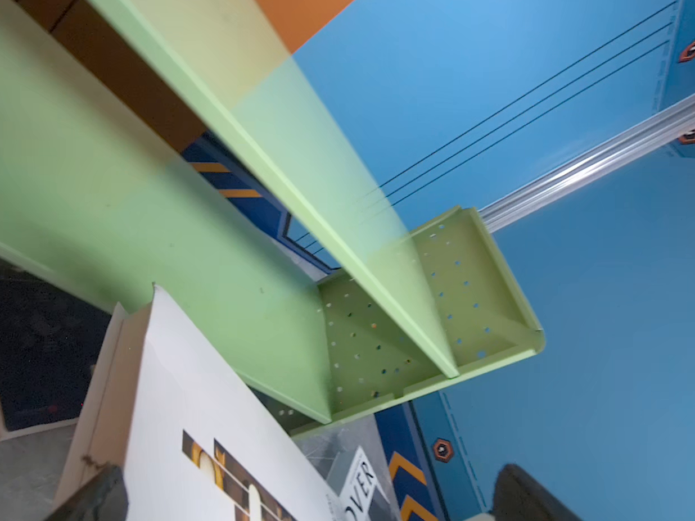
The photo places the surface at (240, 440) at a depth of 194 mm.
Of the surface at (431, 422) and the surface at (255, 435), the more remote from the camera is the surface at (431, 422).
By my estimate, the surface at (12, 21) is 267 mm from the camera.
